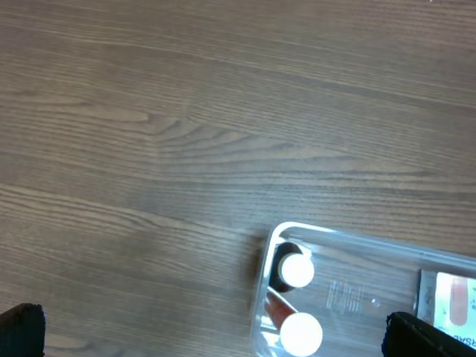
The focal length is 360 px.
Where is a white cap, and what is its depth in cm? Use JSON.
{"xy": [301, 330], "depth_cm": 28.7}
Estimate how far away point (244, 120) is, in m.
0.453
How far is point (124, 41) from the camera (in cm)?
46.1
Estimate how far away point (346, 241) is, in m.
0.438
